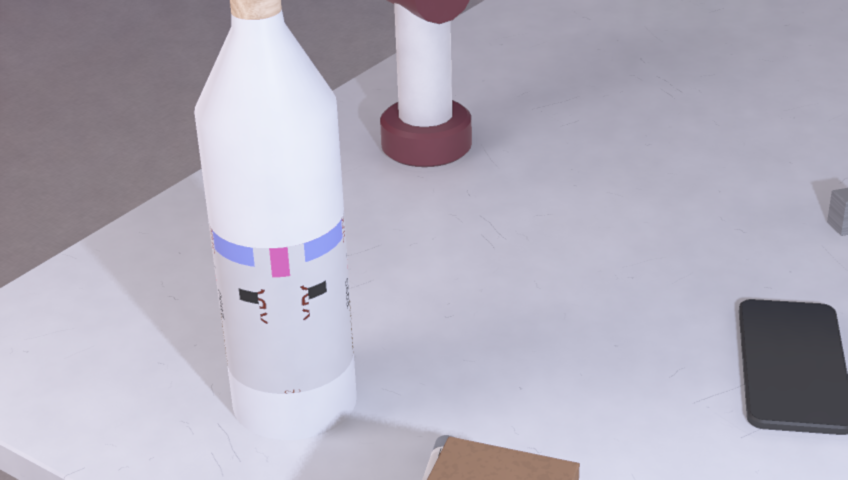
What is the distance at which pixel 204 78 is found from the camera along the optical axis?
10.117 feet

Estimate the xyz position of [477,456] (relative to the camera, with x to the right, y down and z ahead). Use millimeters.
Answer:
(30, 122, 762)

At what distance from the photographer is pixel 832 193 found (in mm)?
1130

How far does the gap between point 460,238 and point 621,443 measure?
287 millimetres

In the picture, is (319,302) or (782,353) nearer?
(319,302)

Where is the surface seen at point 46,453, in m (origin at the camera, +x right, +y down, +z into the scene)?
(-0.257, 0.145, 0.922)

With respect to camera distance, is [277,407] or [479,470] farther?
[277,407]

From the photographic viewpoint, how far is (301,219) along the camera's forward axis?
840mm

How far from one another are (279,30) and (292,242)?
13.2 cm

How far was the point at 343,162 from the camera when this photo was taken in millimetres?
1263

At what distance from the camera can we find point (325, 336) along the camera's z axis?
89.4cm

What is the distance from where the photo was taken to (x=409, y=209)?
1.187 metres

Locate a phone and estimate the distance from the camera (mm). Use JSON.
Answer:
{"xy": [793, 367], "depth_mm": 967}

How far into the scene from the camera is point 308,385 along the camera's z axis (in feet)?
2.972

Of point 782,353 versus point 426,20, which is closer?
point 782,353

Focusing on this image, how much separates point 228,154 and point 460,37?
72.6 centimetres

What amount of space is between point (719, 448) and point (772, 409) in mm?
51

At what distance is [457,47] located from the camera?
1.480 meters
